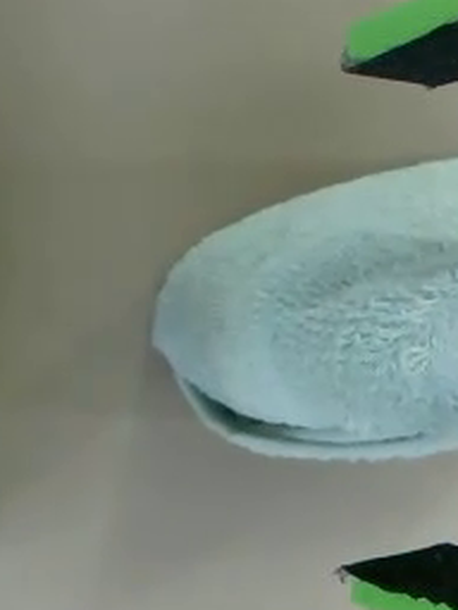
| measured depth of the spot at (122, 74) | 11.5 inches. |
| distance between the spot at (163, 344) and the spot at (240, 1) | 5.0 inches. |
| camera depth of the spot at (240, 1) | 11.9 inches. |
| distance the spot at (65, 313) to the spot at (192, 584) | 4.4 inches. |
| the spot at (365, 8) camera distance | 12.5 inches. |
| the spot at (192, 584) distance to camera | 12.3 inches. |
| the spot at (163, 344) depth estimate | 11.4 inches. |
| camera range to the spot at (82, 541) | 11.8 inches. |
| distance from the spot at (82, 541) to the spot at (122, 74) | 6.5 inches. |
